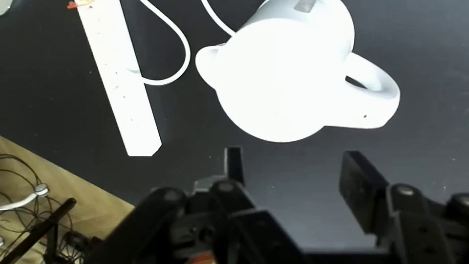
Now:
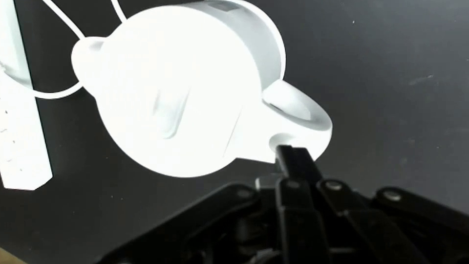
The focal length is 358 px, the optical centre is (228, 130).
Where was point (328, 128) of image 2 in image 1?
[396, 96]
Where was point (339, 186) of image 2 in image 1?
on the gripper
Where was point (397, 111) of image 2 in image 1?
[459, 68]
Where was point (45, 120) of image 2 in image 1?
[153, 100]
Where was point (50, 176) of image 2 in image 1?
[160, 144]
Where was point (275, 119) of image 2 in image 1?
[354, 94]
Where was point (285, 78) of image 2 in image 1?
[354, 50]
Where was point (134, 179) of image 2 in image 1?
[228, 142]
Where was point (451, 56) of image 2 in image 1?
out of view
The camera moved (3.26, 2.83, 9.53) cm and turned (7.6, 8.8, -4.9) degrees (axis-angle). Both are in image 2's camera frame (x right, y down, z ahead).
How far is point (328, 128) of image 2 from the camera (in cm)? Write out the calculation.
Same point in image 1: (396, 96)
Lens distortion: small
With the camera's turn undone = (396, 96) rotated by (-7.6, -8.8, 4.9) degrees = (333, 156)
Disparity in y = 156 - 128 = 28 px
Pixels from centre = 156 - 130 = 26 px
Depth = (focal length * move down - pixels from centre * move ahead) / disparity = (358 * 2.83 - 26 * 9.53) / 28 = (1013.14 - 247.78) / 28 = 765.36 / 28 = 27.3 cm
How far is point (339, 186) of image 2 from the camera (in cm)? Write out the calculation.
Same point in image 1: it moves with the camera, so can't triangulate
Depth: about 12.8 cm
